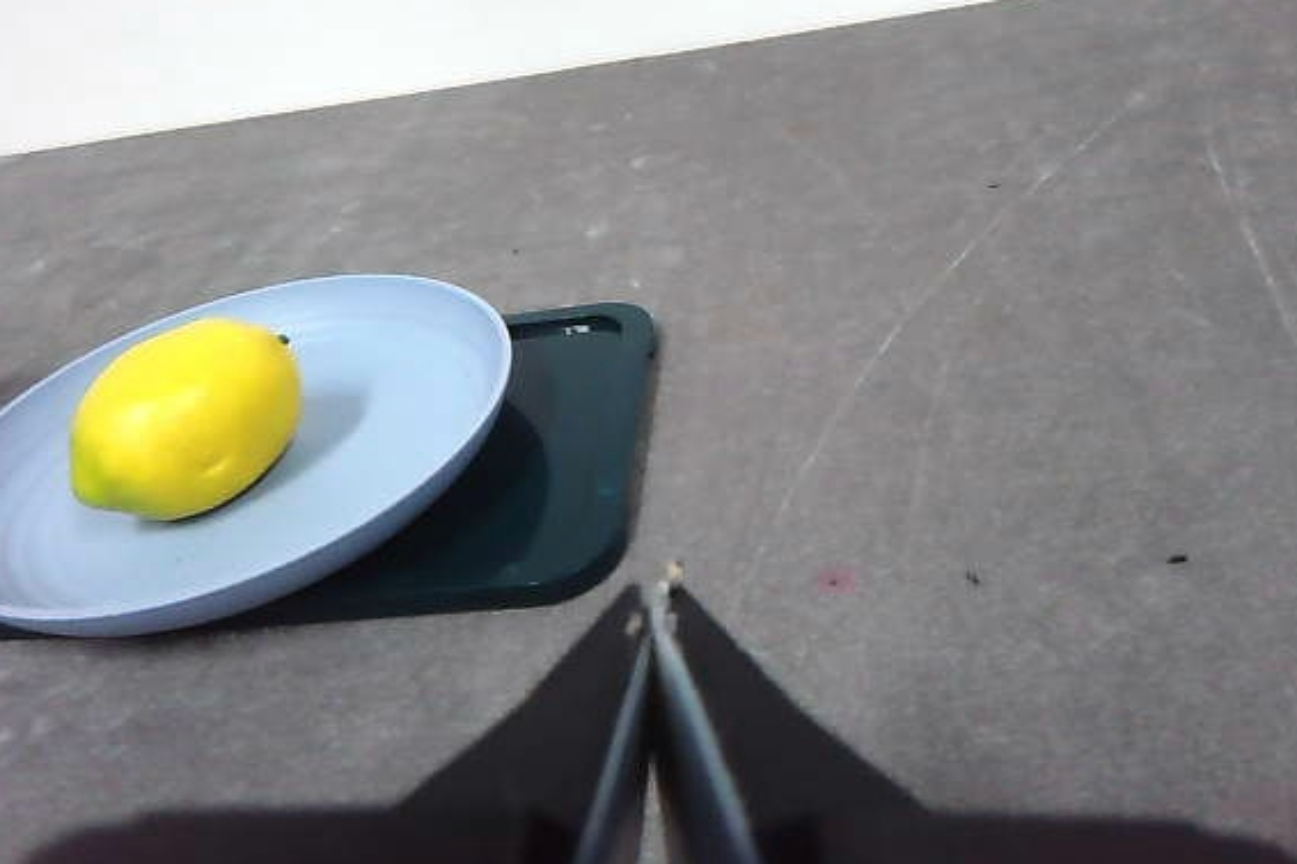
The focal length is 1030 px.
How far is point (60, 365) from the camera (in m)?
0.476
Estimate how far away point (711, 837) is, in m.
0.090
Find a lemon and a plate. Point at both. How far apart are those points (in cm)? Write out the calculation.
Lemon: pixel (189, 418), depth ≈ 32.1 cm
Plate: pixel (409, 404), depth ≈ 37.8 cm
Offset in the image plane ≈ 5.4 cm
Depth offset = 37.8 - 32.1 = 5.7 cm
Total distance = √(offset in the image plane² + depth offset²) = √(5.4² + 5.7²) = 7.9 cm
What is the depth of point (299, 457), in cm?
36.6
